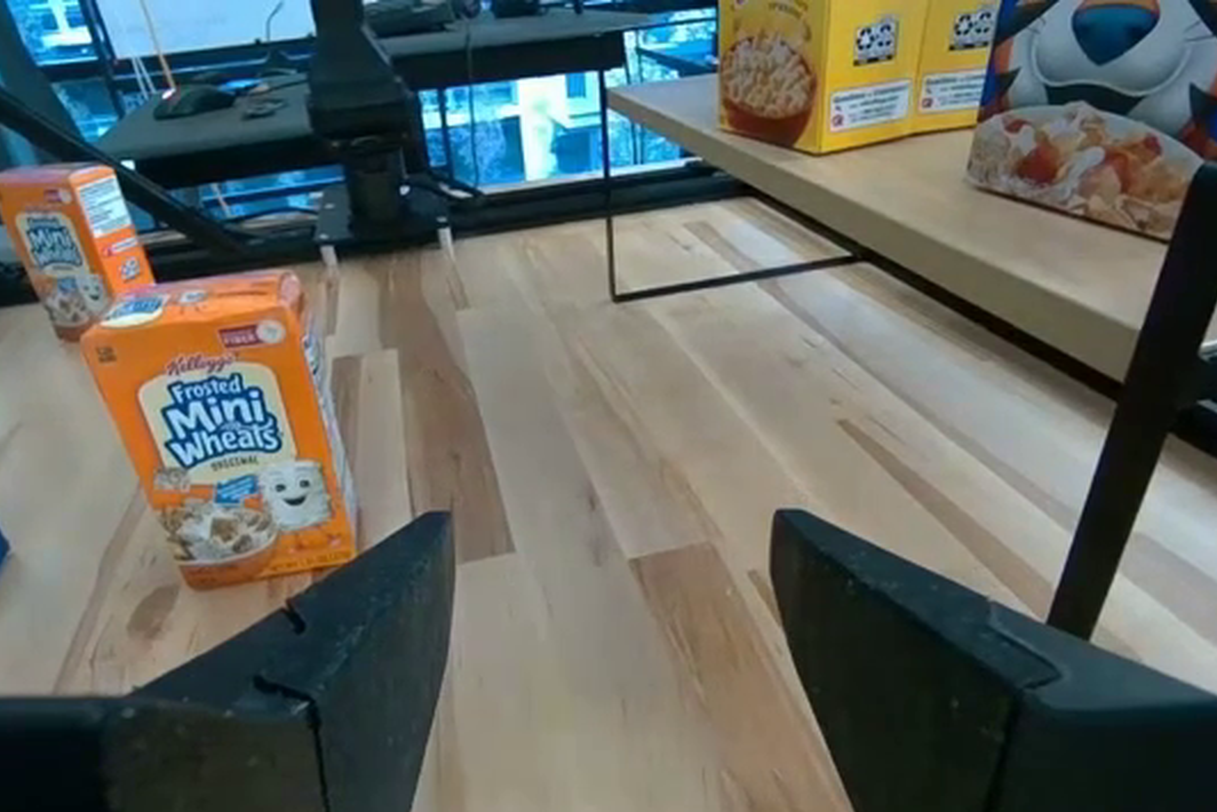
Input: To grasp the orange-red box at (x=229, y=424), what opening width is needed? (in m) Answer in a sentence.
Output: From the image, the width of the orange-red box at (x=229, y=424) is estimated at 0.077 m.
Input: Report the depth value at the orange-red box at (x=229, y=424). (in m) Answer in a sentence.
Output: The orange-red box at (x=229, y=424) lies at roughly 0.284 m from the camera.
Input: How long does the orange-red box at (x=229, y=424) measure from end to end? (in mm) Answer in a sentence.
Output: End to end, the orange-red box at (x=229, y=424) spans about 128 mm.
